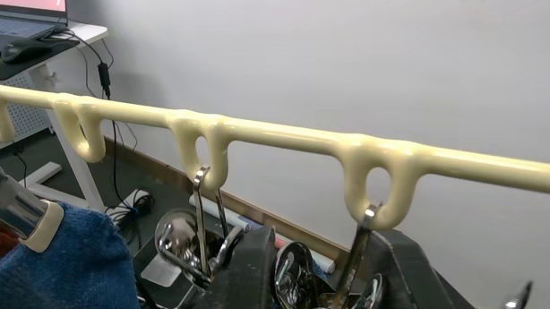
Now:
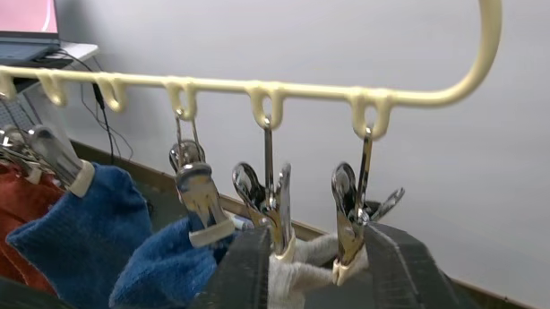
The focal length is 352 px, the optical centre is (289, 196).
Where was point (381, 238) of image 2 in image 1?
on the gripper
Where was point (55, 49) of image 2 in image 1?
[61, 29]
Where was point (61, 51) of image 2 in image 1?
[68, 31]
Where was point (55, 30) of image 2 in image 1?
[63, 8]
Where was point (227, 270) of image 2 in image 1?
on the gripper
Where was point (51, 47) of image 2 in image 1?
[58, 27]
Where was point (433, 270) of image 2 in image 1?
on the gripper
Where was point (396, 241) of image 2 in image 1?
on the gripper
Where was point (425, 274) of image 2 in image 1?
on the gripper
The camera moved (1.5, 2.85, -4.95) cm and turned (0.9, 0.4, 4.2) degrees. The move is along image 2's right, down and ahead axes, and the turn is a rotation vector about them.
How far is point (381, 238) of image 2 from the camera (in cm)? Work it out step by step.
Match in image 1: it moves with the camera, so can't triangulate
Depth ≈ 8.9 cm
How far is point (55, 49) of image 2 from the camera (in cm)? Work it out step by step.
Match in image 1: (61, 29)
Lens distortion: small
With the camera's turn undone = (61, 29) rotated by (-0.9, -0.4, -4.2) degrees = (48, 52)
Parallax in x = 48 − 55 = -7 px, too small to triangulate
Depth ≈ 96.6 cm
